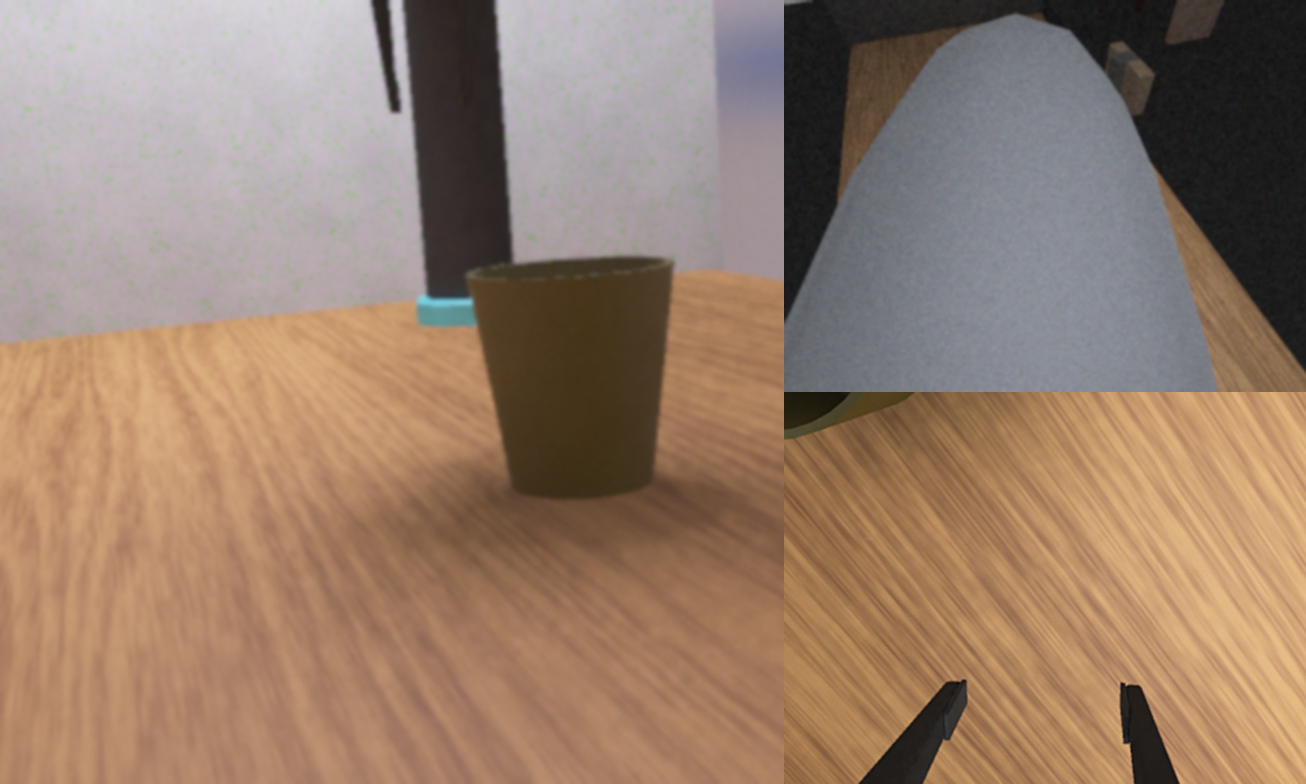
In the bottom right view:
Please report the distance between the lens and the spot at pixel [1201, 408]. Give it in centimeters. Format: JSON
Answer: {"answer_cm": 24.4}
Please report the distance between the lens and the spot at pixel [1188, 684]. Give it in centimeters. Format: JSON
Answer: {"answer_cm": 28.4}
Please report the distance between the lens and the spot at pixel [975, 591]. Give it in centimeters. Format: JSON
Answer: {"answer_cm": 28.0}
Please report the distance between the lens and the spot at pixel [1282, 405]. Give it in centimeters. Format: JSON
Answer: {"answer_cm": 24.1}
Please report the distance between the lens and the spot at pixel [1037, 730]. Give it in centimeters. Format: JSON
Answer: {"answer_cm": 29.9}
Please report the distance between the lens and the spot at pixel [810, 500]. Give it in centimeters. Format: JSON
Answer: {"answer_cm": 27.4}
